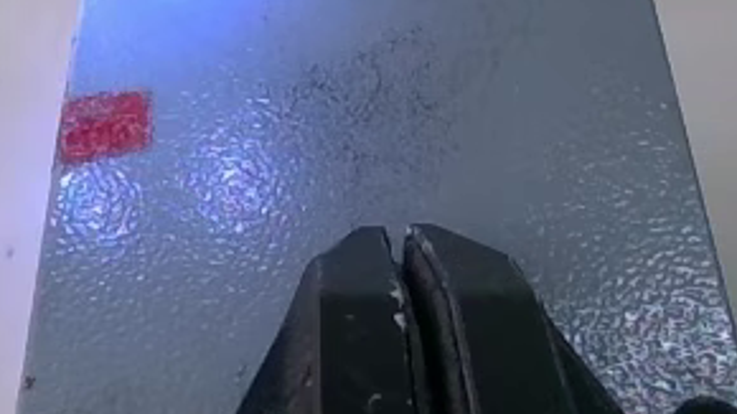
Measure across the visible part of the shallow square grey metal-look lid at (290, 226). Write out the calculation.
True size ≈ 6.9 cm
Endpoints: (41, 251), (696, 186)
Apparent size = sqrt((696 - 41)^2 + (251 - 186)^2) = 658 px
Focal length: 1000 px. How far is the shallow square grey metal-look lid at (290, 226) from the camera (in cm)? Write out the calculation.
Depth = focal length * true size / apparent size = 1000 * 6.9 / 658 = 10.5 cm
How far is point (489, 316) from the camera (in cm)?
8.0
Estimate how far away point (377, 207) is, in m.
0.106
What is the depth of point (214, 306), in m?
0.101
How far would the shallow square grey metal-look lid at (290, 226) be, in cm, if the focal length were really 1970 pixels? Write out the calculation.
Depth = focal length * true size / apparent size = 1970 * 6.9 / 658 = 20.7 cm
